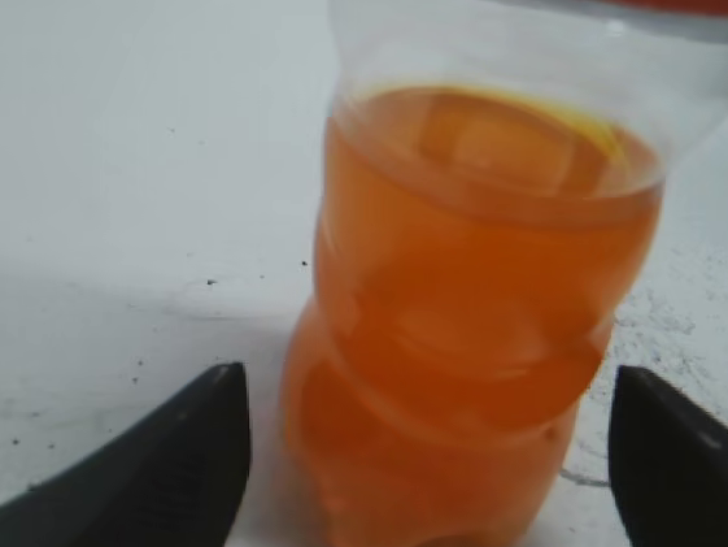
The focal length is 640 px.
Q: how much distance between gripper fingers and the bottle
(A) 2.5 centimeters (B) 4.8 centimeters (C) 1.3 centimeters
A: C
